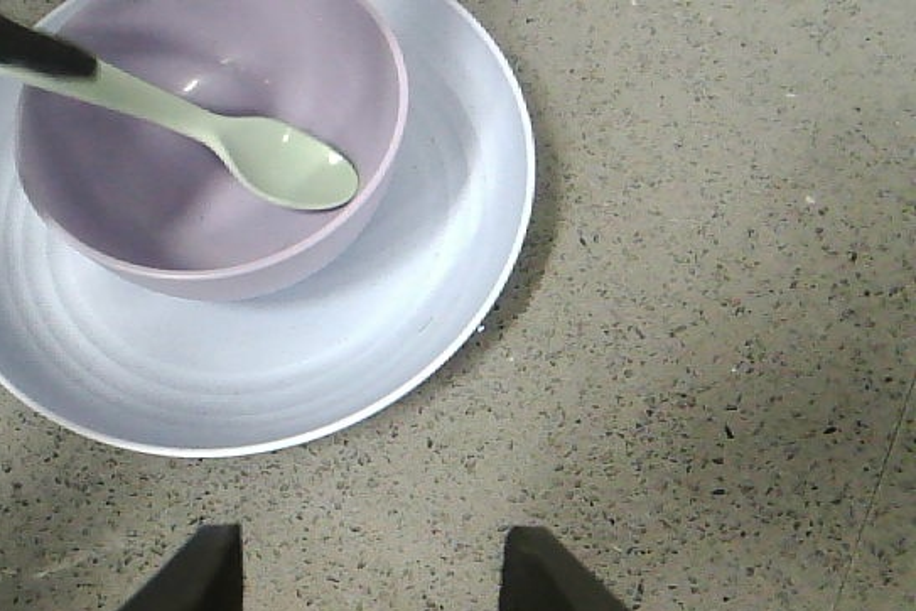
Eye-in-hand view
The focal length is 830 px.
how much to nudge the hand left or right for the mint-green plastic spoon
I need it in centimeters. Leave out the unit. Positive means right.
-3.3
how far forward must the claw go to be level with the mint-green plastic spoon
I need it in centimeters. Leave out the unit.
23.2
